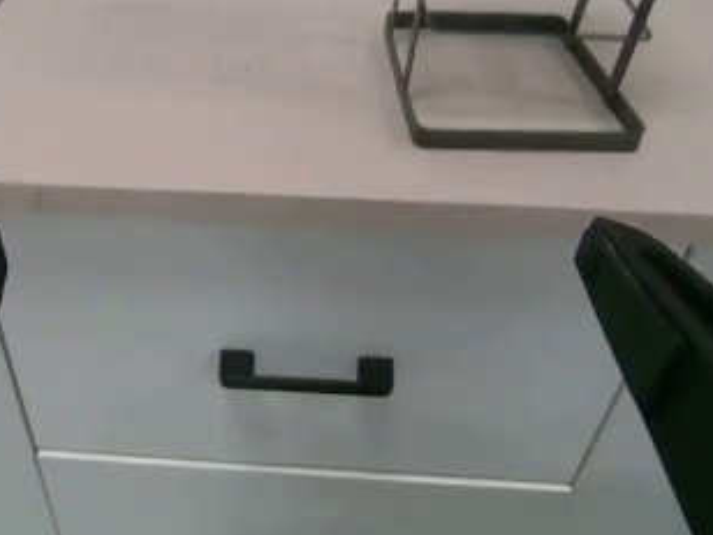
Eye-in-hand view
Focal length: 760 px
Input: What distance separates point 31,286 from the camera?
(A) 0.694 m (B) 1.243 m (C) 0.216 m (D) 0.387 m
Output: D
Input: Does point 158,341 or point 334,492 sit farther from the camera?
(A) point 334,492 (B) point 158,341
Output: A
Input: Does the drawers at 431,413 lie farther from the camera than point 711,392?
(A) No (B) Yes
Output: B
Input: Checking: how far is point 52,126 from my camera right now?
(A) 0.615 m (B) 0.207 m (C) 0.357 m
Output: C
